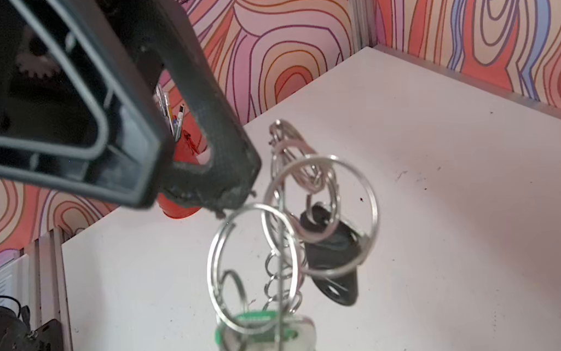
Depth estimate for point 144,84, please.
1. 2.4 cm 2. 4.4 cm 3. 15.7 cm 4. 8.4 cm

4

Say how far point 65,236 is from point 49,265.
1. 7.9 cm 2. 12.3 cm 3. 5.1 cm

1

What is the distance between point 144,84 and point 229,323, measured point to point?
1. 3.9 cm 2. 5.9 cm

2

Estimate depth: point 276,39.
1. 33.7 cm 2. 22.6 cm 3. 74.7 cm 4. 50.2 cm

3

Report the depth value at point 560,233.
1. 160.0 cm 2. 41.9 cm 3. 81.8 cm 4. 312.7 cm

2

